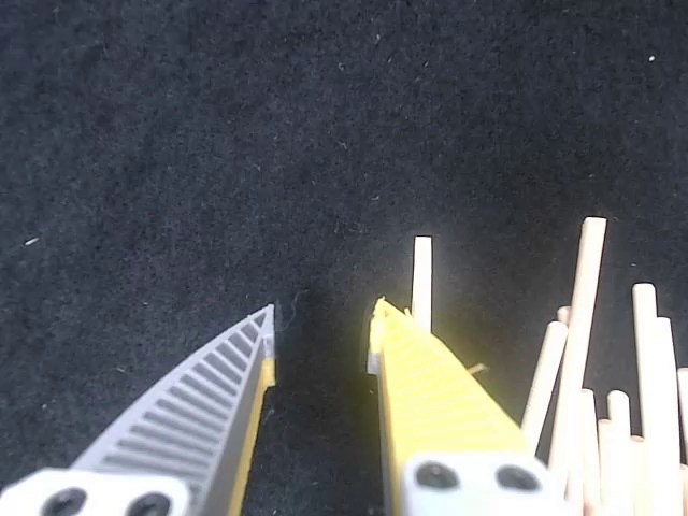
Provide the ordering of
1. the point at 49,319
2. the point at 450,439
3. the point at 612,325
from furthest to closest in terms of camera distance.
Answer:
the point at 612,325 → the point at 49,319 → the point at 450,439

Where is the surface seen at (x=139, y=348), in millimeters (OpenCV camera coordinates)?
(-52, 26, 132)

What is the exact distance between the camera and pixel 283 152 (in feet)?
0.44

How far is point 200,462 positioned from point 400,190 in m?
0.09

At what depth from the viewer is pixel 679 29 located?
14.9 cm

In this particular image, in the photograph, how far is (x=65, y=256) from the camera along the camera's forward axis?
5.06 inches

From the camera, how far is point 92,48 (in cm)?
12.7

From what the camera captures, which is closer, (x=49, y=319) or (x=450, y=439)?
(x=450, y=439)

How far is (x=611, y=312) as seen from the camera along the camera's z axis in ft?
0.49

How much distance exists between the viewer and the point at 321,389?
14.0cm

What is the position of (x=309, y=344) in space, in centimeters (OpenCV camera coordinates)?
(-0.6, 2.6, 13.8)

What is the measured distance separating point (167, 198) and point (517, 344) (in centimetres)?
10.9

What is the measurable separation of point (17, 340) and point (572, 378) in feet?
0.51

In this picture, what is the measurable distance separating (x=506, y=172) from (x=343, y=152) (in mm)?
49

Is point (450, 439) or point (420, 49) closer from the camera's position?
point (450, 439)

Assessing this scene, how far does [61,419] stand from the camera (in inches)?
5.16

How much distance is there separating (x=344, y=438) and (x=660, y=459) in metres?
0.10

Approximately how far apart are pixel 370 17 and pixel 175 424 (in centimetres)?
11.4

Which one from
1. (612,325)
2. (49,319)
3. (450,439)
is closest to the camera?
(450,439)

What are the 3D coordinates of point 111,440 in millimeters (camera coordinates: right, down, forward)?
(-37, 32, 82)

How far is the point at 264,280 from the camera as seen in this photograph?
0.14m

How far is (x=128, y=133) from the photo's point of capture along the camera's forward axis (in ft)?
0.42
